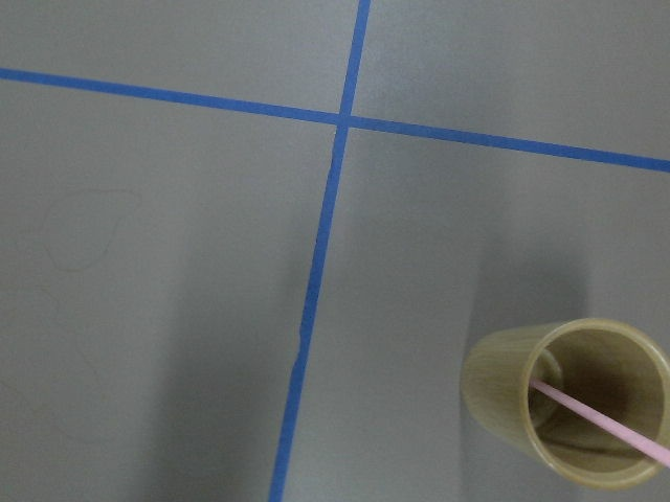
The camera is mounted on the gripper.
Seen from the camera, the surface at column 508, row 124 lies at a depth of 41 centimeters.
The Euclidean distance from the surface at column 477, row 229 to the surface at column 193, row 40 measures 30 centimeters.
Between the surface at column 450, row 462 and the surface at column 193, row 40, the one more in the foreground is the surface at column 450, row 462.
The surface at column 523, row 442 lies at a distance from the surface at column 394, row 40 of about 33 centimeters.
